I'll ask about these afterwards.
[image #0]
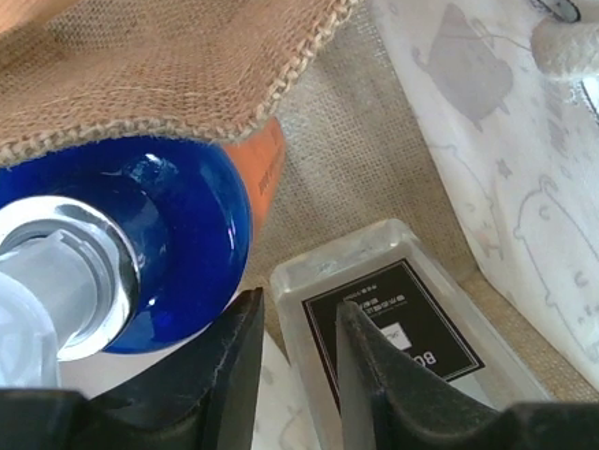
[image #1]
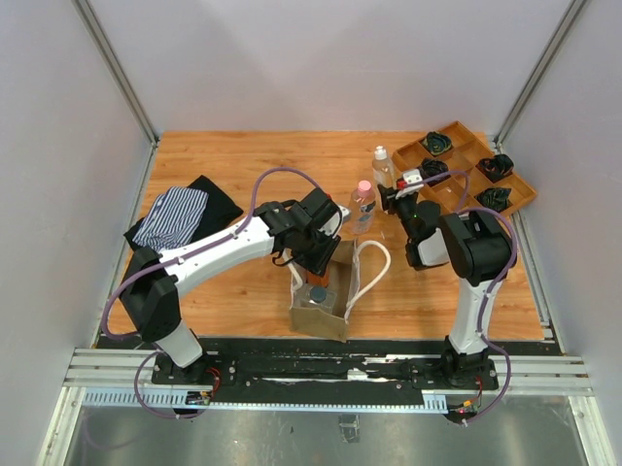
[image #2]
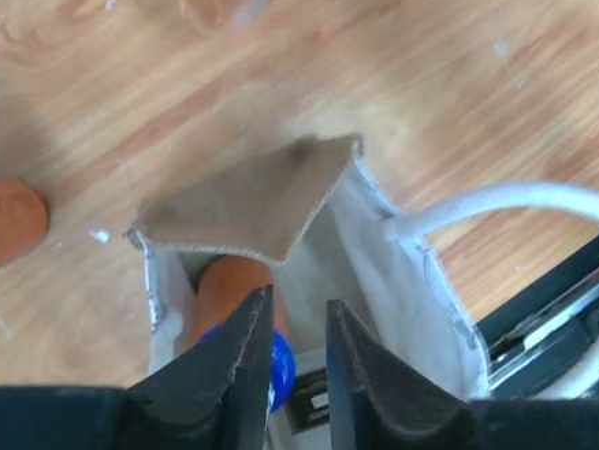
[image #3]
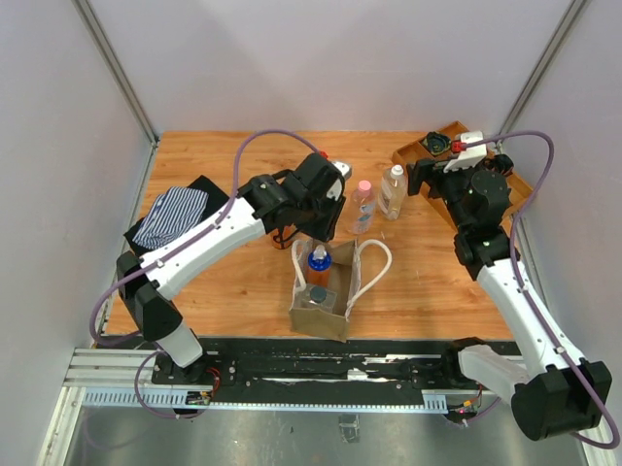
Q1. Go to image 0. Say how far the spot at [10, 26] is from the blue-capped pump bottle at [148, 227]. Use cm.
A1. 13.3 centimetres

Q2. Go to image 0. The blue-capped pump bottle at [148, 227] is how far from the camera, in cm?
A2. 13.1 centimetres

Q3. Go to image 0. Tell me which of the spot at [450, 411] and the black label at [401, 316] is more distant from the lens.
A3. the black label at [401, 316]

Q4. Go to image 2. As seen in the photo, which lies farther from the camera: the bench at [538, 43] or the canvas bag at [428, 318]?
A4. the bench

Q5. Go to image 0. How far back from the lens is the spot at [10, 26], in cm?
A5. 20.7 centimetres

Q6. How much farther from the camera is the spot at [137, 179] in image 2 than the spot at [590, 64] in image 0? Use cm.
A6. 28.5 centimetres

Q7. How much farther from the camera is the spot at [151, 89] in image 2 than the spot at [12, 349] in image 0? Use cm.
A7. 28.2 centimetres

